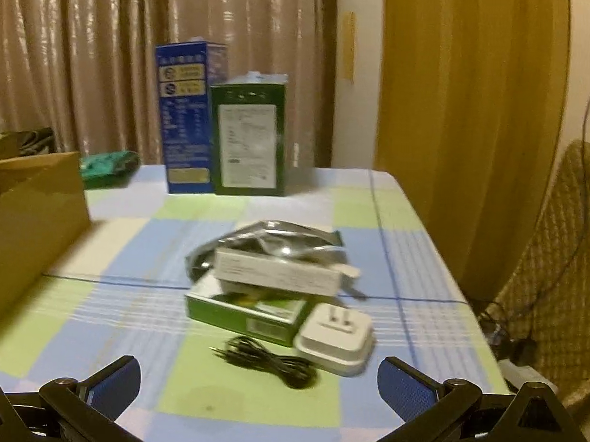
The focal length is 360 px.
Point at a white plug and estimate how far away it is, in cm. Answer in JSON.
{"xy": [337, 336], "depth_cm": 30.6}
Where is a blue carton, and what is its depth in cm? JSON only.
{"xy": [188, 66], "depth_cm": 52.1}
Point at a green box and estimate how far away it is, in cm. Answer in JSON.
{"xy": [264, 314], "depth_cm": 33.1}
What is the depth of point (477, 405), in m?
0.074
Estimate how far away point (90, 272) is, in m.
0.446
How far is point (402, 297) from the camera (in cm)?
39.5
